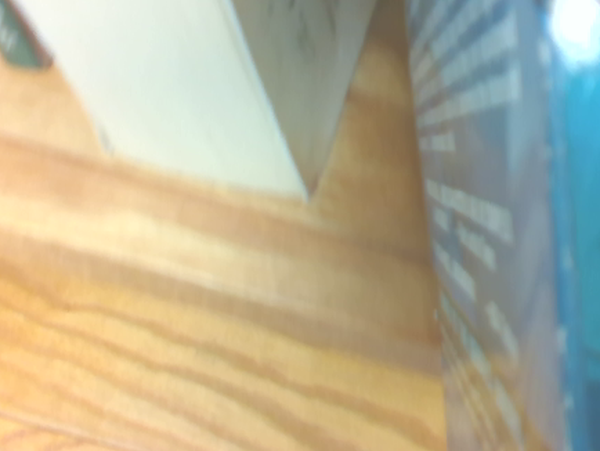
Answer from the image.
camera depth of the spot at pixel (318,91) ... 0.18 m
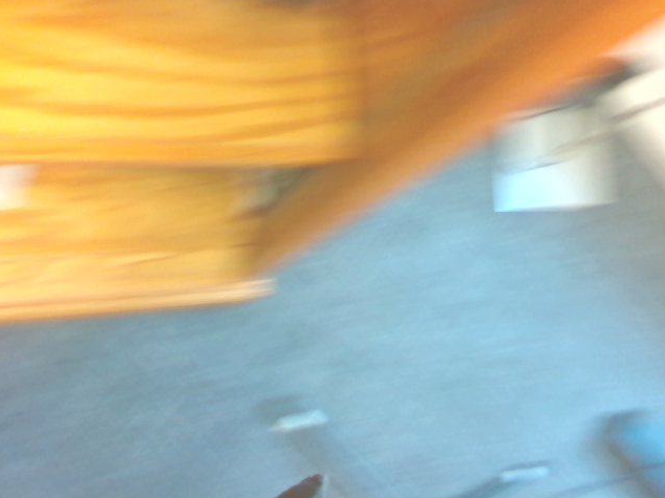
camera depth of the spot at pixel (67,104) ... 0.56 m
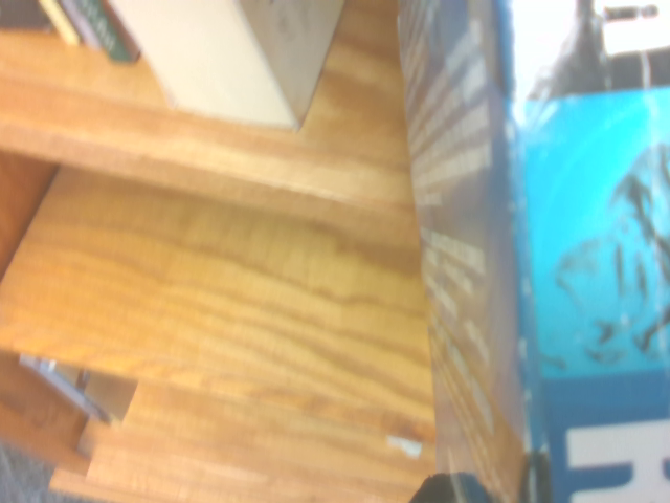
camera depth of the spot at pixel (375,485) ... 0.86 m
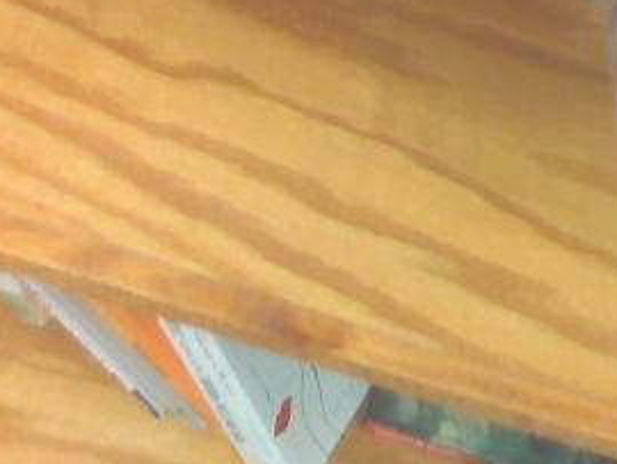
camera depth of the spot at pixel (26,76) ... 0.60 m
